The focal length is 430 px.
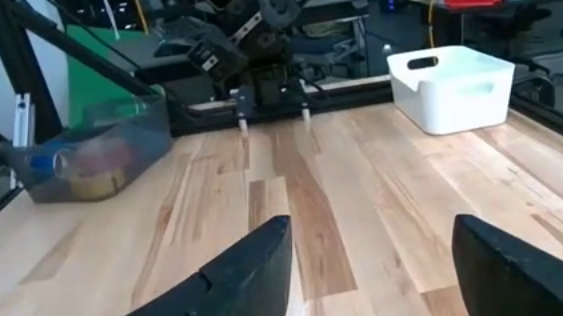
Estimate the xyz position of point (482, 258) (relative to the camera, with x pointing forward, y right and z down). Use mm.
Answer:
(84, 41, 20)

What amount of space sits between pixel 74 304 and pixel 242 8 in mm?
374

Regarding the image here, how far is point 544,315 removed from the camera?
0.207 feet

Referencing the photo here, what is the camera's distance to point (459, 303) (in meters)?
0.303

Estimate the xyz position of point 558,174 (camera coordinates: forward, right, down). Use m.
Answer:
(0.435, 0.301, 0.018)

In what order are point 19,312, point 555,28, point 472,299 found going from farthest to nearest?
point 555,28, point 19,312, point 472,299

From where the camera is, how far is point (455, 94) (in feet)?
1.812

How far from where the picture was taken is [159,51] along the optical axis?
3.761 ft

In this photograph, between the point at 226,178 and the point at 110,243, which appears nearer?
the point at 110,243

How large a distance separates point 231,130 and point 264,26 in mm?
222

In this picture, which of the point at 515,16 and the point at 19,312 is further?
the point at 515,16

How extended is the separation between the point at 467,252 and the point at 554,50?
455.9 centimetres

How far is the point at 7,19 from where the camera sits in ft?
2.179

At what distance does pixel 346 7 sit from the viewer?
63.2cm

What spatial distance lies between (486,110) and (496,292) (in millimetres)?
552

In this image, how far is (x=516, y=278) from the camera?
2.78 inches

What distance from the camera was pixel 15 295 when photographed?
414 mm
